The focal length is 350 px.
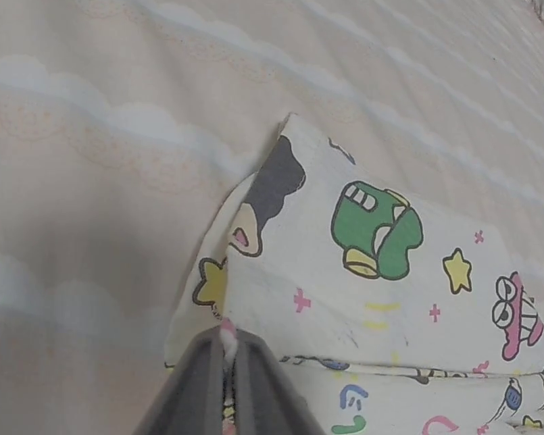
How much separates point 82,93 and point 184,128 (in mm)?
46

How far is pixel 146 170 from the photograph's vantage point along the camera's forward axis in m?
0.127

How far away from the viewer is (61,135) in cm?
11.4

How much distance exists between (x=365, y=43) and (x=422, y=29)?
128mm

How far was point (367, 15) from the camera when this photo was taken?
26.8 cm

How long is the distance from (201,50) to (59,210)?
0.350 ft

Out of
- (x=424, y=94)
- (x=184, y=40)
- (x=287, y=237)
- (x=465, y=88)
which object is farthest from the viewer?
(x=465, y=88)

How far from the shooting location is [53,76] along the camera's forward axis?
11.7 cm

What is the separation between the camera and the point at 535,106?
44.5cm

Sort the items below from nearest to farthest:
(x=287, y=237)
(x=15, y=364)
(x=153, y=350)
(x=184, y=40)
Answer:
1. (x=15, y=364)
2. (x=153, y=350)
3. (x=287, y=237)
4. (x=184, y=40)

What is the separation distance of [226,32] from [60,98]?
0.100 m

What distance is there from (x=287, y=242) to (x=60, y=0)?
15.5 centimetres

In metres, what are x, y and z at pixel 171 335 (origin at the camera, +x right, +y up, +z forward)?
(-0.033, -0.041, 0.115)

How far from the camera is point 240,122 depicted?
0.520 ft

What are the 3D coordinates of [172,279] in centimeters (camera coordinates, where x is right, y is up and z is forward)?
(-3.4, -2.2, 12.0)

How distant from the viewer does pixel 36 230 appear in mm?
101

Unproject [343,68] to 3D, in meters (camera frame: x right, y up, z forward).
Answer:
(0.049, 0.096, 0.216)

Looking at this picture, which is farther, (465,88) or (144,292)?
(465,88)

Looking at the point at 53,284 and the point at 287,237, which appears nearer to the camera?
the point at 53,284

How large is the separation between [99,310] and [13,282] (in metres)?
0.029

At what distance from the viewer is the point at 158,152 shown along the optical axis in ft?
0.434

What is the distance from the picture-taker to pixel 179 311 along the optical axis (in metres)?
0.118

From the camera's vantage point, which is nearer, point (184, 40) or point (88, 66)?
point (88, 66)
